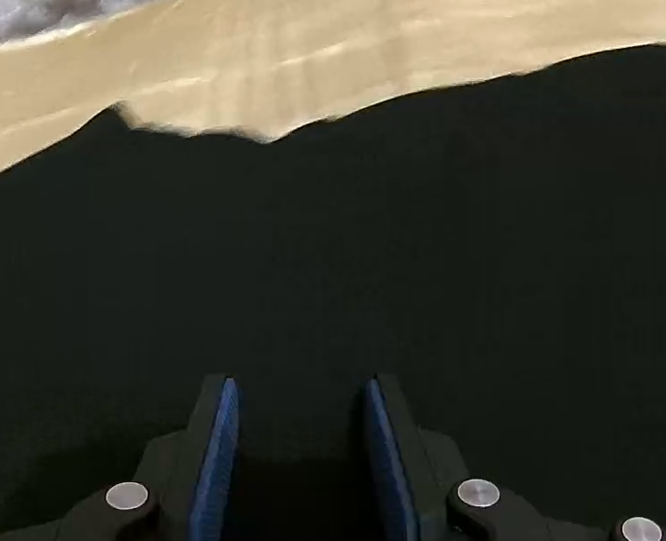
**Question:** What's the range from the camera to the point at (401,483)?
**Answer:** 85 millimetres.

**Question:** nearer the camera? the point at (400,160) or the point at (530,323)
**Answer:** The point at (530,323).

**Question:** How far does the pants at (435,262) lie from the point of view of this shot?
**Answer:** 159 millimetres.

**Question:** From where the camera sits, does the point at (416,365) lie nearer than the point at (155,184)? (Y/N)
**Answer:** Y.

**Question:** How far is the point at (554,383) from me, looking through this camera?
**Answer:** 128 millimetres.

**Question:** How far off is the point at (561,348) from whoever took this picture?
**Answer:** 134 millimetres.

